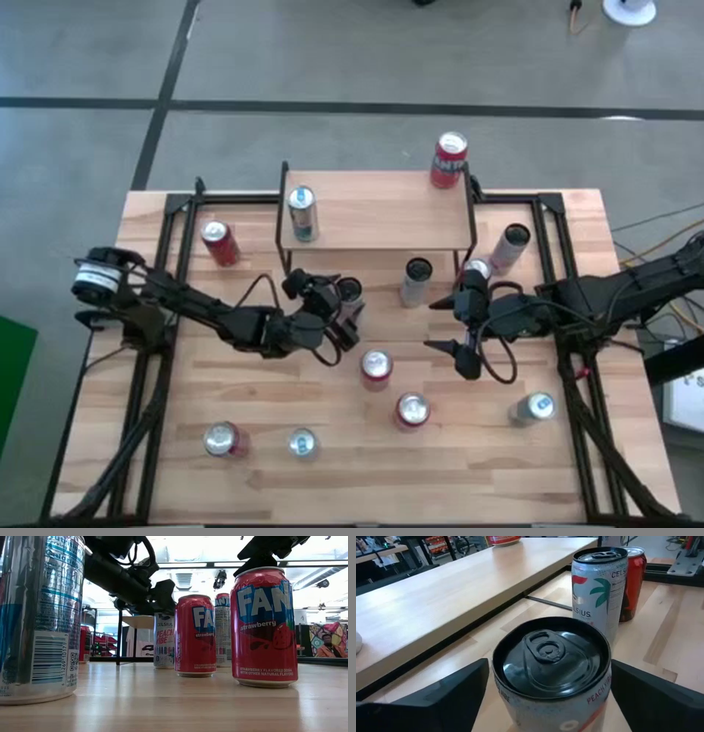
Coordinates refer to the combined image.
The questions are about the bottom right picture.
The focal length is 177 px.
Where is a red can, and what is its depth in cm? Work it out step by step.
Pixel: (633, 582)
Opposite edges: (631, 618), (635, 546)
Size in the image = √((635 - 631)² + (618 - 546)²) = 72 px
True size ≈ 11.9 cm
Distance = focal length · true size / size in the image = 177 · 11.9 / 72 = 29.3 cm
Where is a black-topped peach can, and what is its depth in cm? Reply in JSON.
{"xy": [552, 674], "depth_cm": 7.3}
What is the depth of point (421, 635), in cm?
13.2
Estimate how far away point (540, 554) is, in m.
0.254
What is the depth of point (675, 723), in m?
0.061
